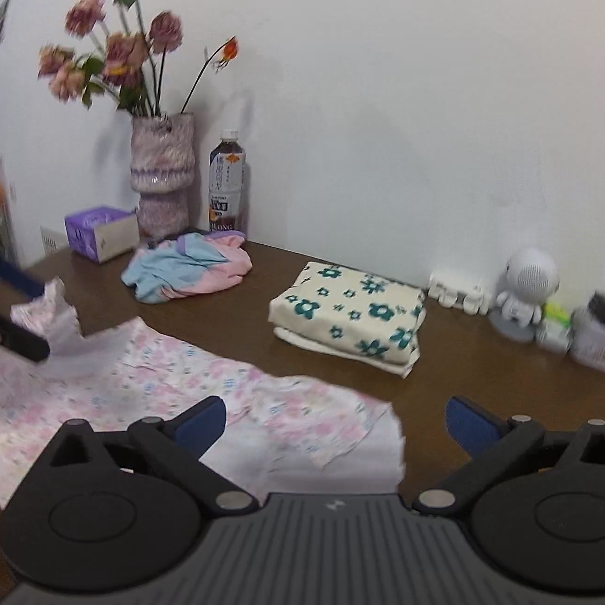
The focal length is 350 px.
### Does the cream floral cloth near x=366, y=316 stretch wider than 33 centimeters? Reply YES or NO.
NO

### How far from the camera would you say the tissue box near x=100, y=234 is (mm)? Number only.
476

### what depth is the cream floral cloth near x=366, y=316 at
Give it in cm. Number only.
37.7

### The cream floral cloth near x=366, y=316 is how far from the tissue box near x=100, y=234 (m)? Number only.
0.462

